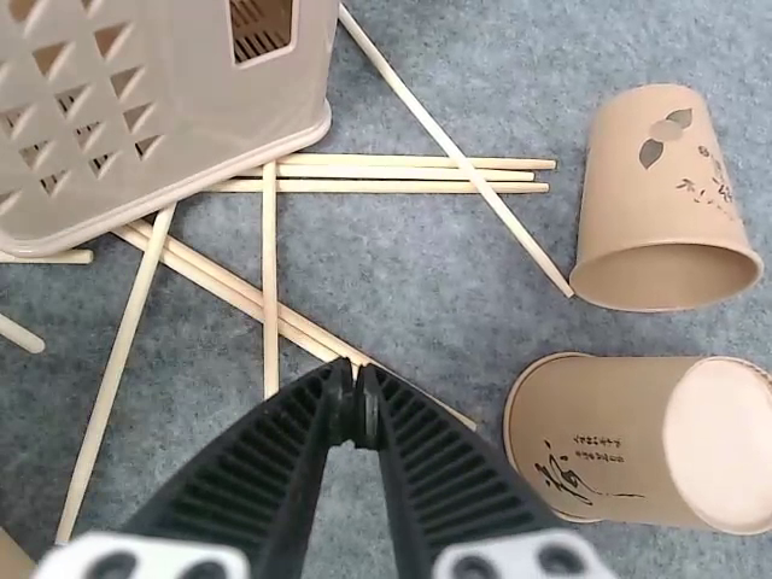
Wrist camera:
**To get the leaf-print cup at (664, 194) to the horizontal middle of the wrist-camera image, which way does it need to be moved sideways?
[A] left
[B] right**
A

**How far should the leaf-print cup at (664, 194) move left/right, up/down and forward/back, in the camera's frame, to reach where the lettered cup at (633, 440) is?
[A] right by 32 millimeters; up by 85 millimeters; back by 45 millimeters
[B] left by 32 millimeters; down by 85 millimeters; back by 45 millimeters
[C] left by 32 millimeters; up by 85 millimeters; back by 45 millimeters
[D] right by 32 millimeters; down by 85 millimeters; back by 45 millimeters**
B

